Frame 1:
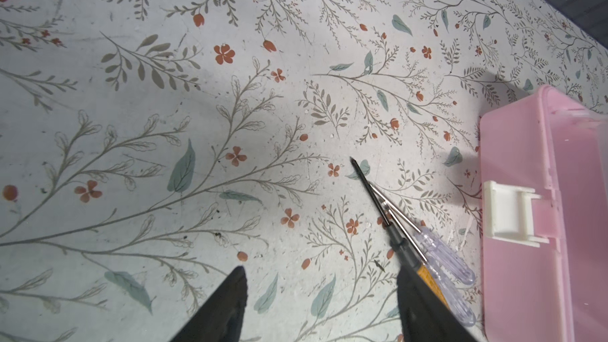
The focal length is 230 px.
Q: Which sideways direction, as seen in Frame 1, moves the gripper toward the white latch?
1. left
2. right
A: 2
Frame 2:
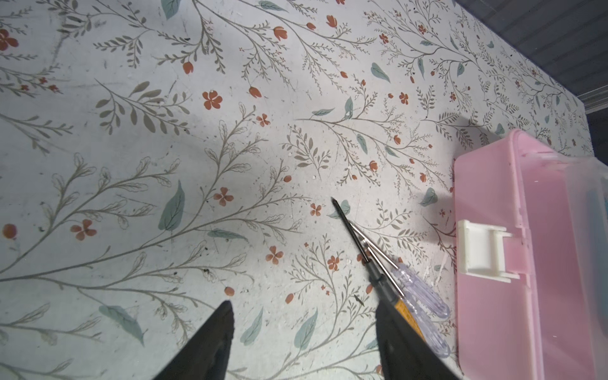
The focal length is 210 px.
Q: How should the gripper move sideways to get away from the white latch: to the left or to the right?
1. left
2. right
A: 1
